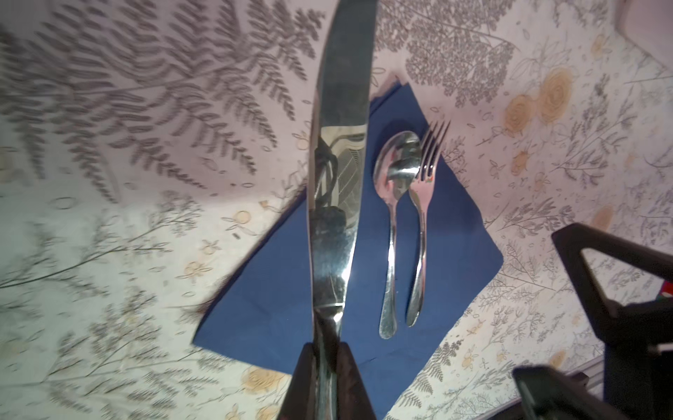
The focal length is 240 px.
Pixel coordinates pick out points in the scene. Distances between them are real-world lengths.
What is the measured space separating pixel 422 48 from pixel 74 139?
0.196 m

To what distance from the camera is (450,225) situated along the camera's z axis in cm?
19.5

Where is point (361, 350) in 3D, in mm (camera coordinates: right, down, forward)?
(30, 108, 207)

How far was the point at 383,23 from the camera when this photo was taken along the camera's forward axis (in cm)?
13.8

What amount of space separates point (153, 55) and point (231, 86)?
35mm

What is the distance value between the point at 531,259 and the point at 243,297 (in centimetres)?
29.3

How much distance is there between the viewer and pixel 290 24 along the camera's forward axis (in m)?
0.124

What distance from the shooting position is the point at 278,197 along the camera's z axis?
0.148m

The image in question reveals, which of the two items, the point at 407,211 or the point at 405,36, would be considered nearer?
the point at 405,36

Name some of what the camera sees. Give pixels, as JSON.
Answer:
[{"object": "knife", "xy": [338, 182]}]

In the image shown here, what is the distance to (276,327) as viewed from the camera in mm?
170

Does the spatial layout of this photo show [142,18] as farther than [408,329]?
No

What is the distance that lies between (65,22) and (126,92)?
29mm

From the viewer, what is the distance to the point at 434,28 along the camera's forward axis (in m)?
0.148

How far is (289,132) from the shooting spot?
0.139 m

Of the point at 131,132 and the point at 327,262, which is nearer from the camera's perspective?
the point at 327,262

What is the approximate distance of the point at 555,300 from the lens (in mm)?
293

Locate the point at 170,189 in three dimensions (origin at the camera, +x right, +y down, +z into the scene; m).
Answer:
(-0.085, -0.016, 0.129)
